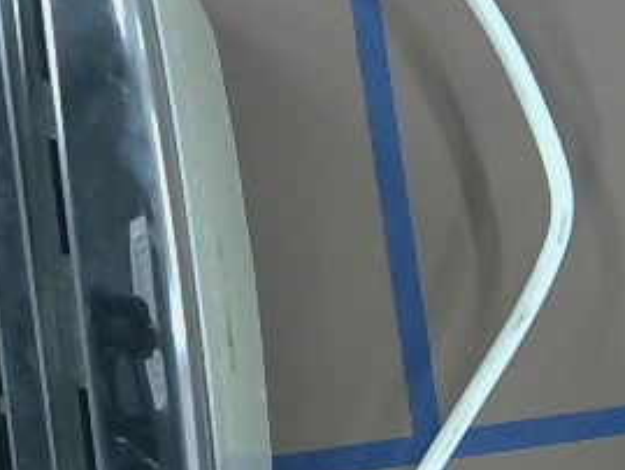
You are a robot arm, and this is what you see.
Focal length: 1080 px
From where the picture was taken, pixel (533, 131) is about 376 mm away.
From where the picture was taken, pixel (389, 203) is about 377 mm away.
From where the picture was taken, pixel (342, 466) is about 373 mm away.
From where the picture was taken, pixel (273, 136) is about 379 mm away.
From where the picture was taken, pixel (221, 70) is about 379 mm away.
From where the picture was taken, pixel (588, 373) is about 371 mm away.
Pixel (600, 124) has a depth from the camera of 375 mm.
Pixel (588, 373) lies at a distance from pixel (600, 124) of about 87 mm.
